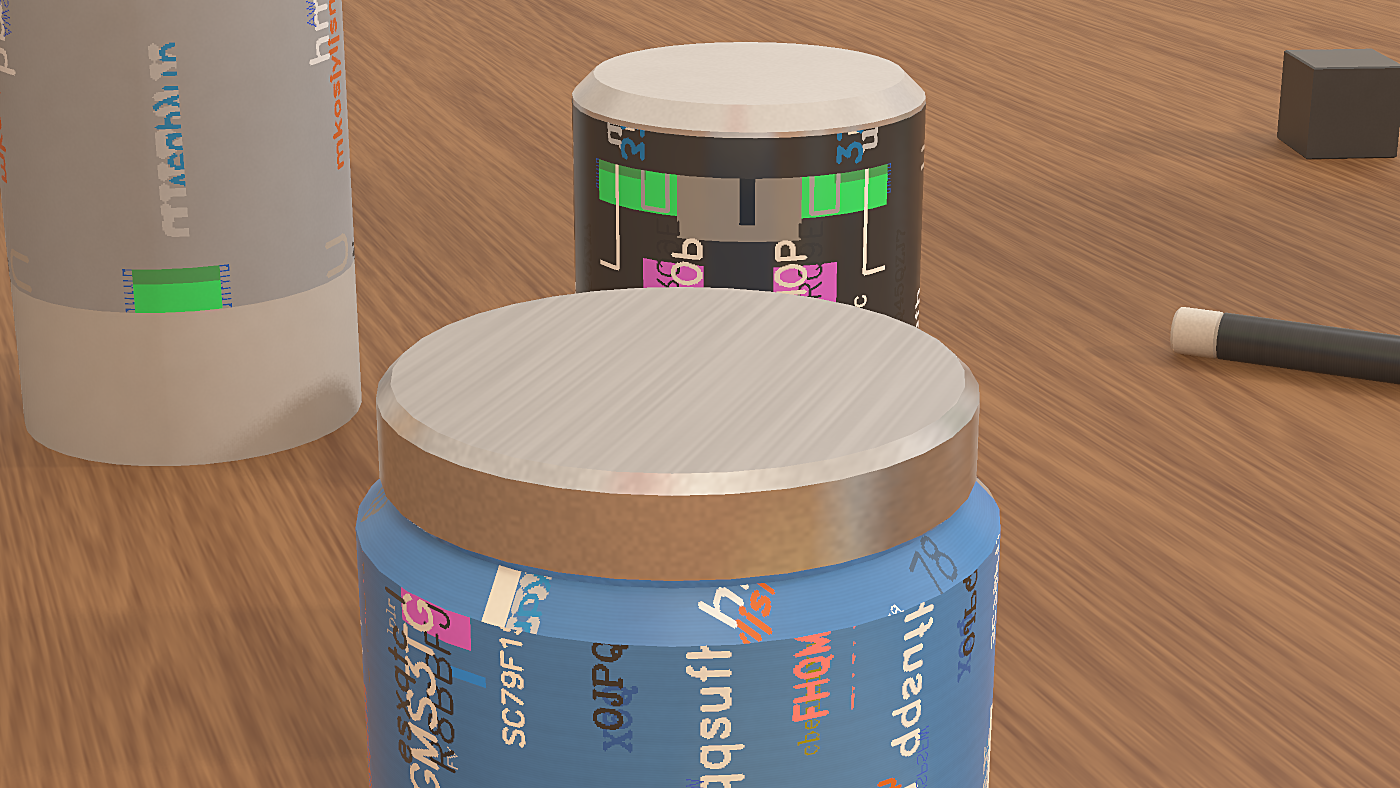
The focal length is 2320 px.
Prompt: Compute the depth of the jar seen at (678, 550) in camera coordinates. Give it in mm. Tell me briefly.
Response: 276 mm from the camera.

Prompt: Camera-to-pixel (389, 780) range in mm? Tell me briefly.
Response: Approximately 308 mm.

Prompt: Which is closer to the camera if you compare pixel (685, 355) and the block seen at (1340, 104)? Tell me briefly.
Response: That would be pixel (685, 355).

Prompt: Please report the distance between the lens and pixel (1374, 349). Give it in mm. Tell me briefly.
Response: The camera is 632 mm from pixel (1374, 349).

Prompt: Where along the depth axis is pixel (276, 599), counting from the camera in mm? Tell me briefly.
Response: Close to 503 mm.

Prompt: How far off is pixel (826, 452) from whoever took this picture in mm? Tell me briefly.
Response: Maybe 282 mm.

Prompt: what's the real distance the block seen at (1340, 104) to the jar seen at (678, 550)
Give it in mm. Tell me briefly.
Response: ~659 mm

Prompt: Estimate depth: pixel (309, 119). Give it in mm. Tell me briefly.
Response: 572 mm.

